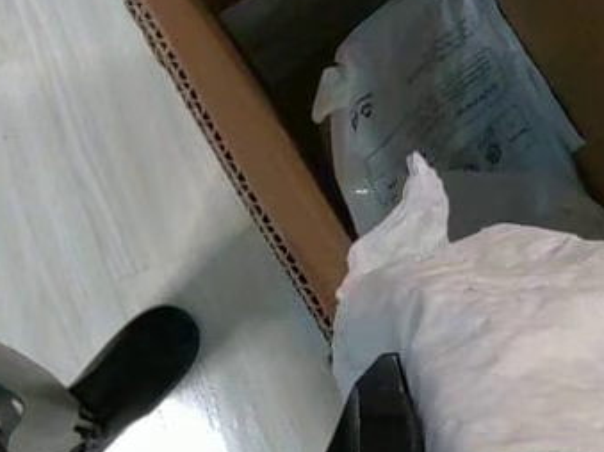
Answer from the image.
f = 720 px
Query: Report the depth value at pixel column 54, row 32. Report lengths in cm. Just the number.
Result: 66.7
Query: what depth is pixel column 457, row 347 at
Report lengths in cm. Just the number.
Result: 8.2
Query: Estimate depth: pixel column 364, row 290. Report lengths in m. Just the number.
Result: 0.121
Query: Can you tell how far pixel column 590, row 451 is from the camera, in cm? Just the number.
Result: 6.9
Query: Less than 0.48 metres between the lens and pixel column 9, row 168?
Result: No.
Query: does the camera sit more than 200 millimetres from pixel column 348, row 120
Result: Yes.
